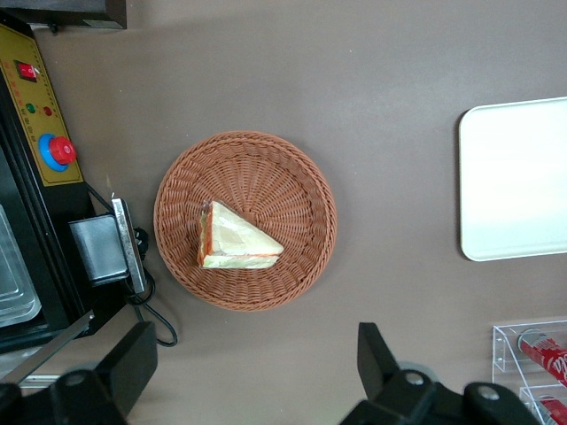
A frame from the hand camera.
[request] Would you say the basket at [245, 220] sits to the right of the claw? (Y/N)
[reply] N
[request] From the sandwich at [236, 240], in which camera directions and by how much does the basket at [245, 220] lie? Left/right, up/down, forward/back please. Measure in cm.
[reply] 0.9 right, 2.9 up, 4.8 forward
